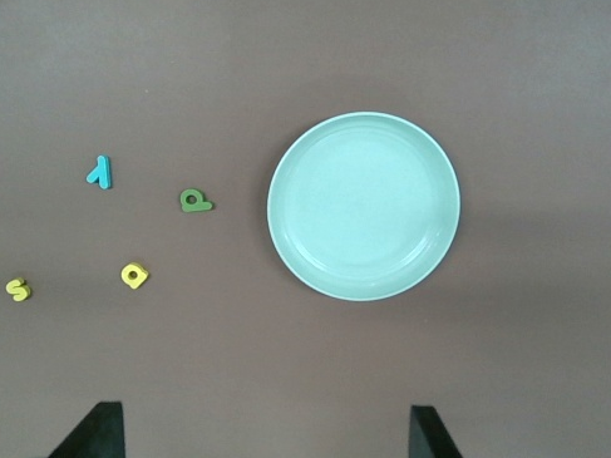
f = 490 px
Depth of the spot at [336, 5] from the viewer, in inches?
18.8 in

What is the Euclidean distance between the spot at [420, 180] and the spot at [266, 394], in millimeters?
311 mm

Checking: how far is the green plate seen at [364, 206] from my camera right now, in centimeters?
52.2 cm

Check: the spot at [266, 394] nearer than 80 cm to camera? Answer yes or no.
Yes

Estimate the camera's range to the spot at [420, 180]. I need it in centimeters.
51.3 cm

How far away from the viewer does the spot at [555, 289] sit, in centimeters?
54.7 cm

